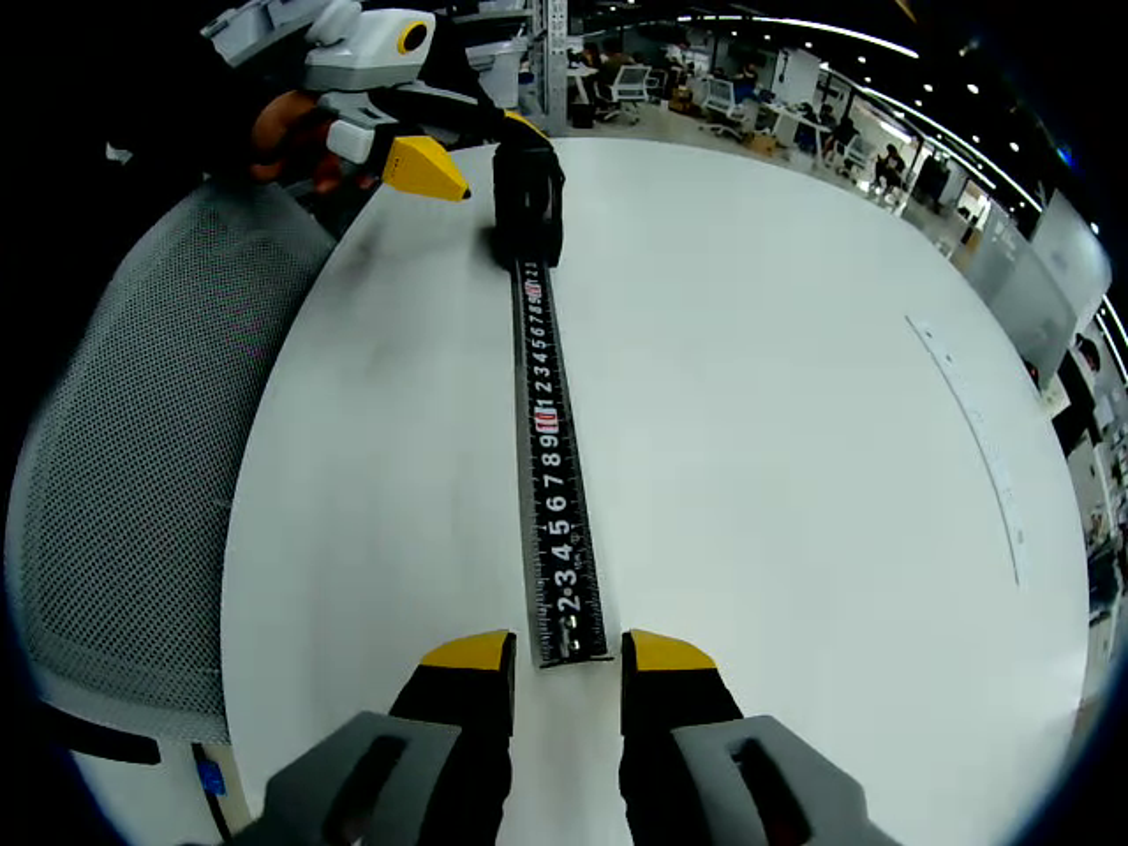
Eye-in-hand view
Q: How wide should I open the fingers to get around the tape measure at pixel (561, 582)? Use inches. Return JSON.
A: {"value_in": 1.0}
